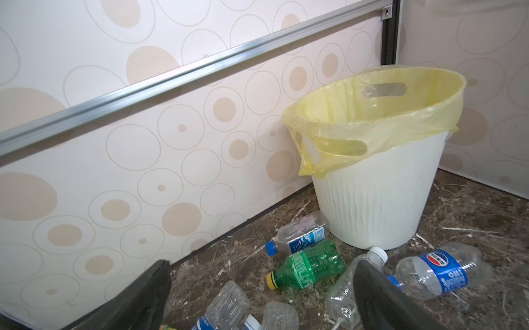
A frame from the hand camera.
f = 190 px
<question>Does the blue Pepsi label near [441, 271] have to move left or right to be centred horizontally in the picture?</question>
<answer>Left</answer>
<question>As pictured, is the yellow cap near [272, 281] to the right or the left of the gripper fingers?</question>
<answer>Right</answer>
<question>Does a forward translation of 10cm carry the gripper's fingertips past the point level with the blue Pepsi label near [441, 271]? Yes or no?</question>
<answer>No</answer>
